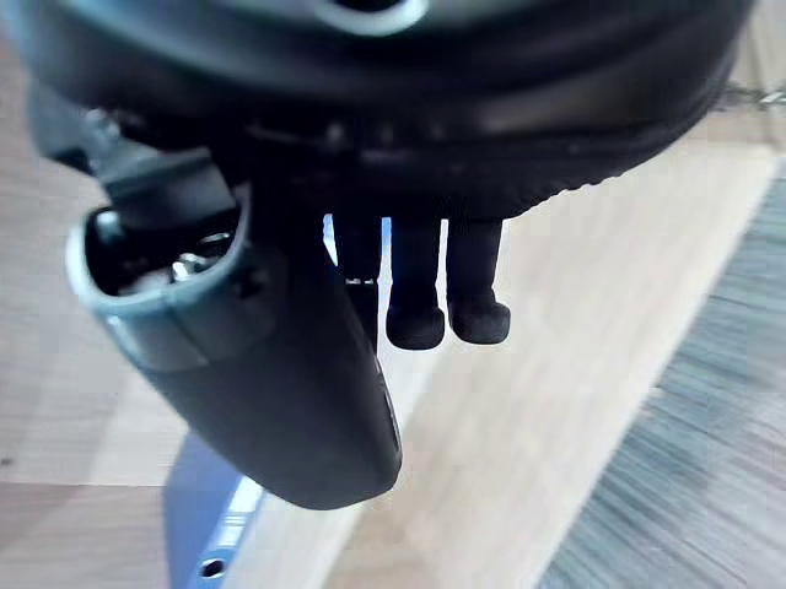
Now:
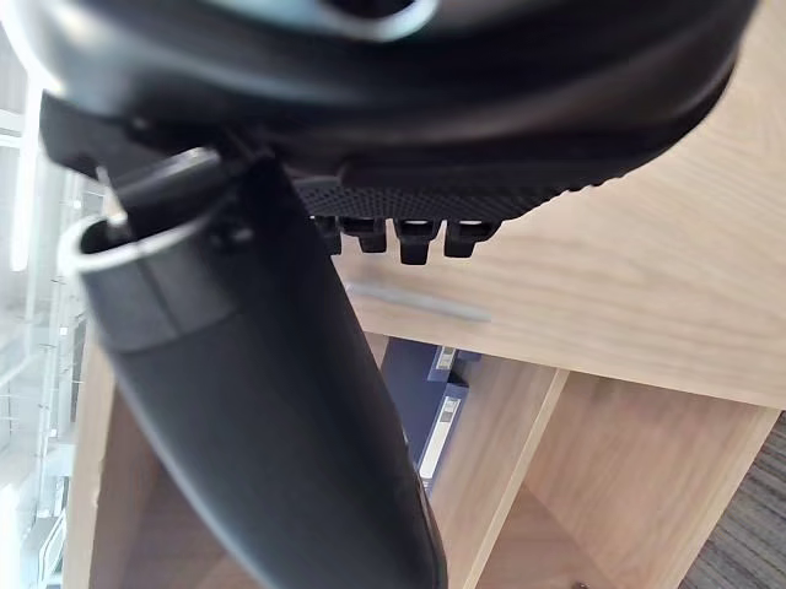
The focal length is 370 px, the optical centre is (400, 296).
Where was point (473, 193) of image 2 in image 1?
on the gripper
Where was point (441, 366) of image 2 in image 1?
hidden
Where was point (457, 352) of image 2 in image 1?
hidden
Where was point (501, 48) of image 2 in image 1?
on the gripper
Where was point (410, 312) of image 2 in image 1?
hidden
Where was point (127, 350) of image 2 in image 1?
on the gripper
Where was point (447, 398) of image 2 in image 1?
hidden
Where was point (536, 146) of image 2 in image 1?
on the gripper
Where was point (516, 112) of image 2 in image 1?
on the gripper
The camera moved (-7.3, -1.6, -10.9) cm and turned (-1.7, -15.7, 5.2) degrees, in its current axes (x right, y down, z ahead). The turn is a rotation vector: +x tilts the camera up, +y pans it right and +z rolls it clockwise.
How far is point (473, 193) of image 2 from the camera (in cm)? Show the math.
Same point in image 1: it moves with the camera, so can't triangulate
Estimated depth: about 7.3 cm
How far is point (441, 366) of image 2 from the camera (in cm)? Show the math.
Same point in image 1: hidden, so can't triangulate
Estimated depth: about 49.2 cm
